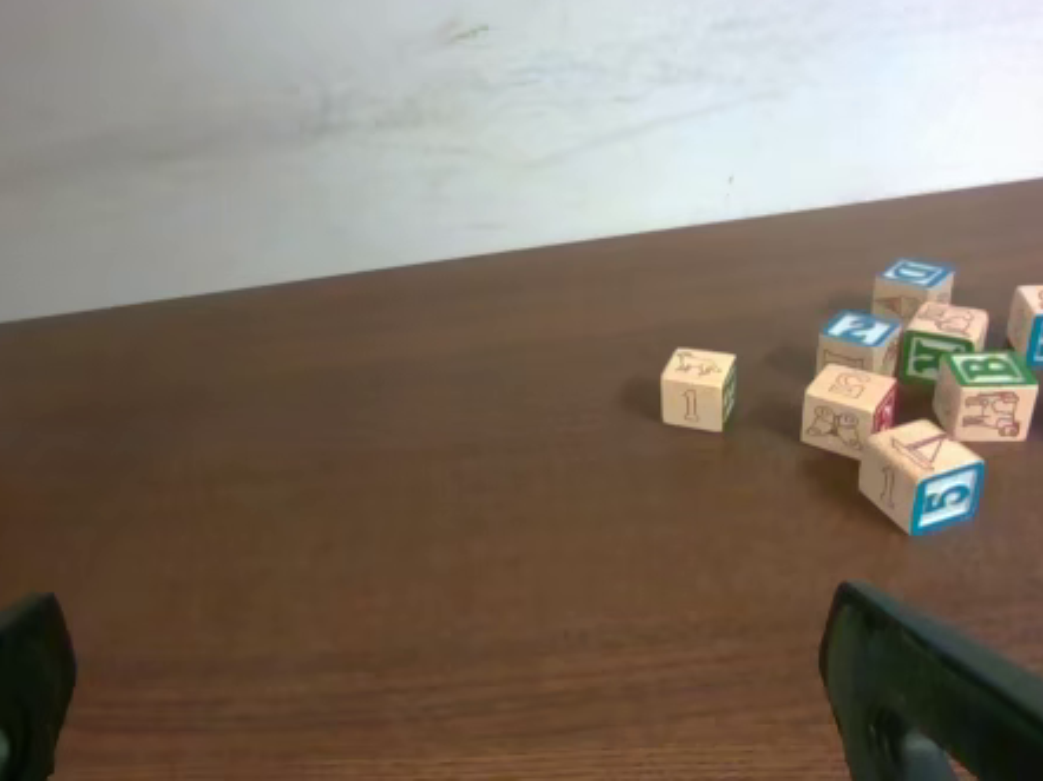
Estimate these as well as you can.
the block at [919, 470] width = 5 cm.
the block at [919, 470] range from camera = 30 cm.
